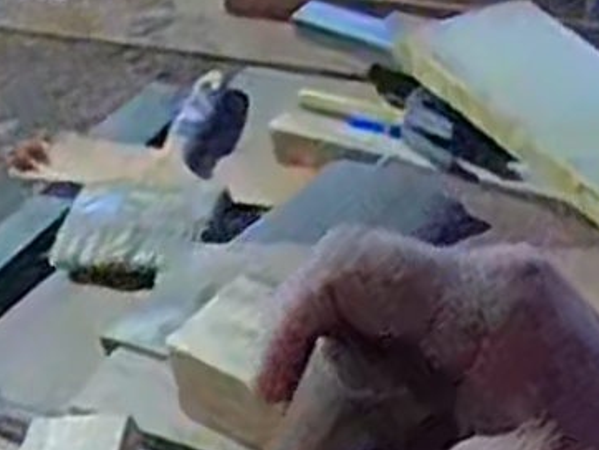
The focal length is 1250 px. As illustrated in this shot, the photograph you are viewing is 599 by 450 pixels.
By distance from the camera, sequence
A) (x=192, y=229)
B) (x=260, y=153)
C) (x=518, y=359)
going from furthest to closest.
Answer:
(x=260, y=153) > (x=192, y=229) > (x=518, y=359)

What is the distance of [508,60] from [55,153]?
319 mm

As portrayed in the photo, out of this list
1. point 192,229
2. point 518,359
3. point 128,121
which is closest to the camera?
point 518,359

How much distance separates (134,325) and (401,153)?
21.2cm

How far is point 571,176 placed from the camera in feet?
2.32

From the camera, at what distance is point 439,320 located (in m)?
0.27

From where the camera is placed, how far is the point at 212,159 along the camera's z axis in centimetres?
85.7

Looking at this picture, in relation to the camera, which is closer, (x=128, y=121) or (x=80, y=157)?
(x=80, y=157)

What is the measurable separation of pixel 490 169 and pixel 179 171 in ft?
0.67

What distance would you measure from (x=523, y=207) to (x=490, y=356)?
482mm

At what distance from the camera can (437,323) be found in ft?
0.88

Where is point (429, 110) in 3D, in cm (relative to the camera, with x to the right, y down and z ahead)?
(8.4, -7.4, 80.5)

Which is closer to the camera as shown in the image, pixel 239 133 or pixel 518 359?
pixel 518 359

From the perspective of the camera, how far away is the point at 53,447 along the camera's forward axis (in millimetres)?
602

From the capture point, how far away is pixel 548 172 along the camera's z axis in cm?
72.5

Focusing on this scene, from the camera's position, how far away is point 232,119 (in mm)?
903

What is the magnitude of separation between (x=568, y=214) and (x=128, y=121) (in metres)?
0.40

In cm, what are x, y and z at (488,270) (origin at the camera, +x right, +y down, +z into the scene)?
(4.1, 1.0, 26.6)

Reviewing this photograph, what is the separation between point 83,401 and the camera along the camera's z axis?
0.67 metres

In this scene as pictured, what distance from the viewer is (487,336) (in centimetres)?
26.5

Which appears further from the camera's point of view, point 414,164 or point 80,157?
point 80,157

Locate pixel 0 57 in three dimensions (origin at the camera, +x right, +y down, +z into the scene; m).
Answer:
(-0.579, -0.326, 2.511)

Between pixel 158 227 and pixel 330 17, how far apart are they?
0.21 metres
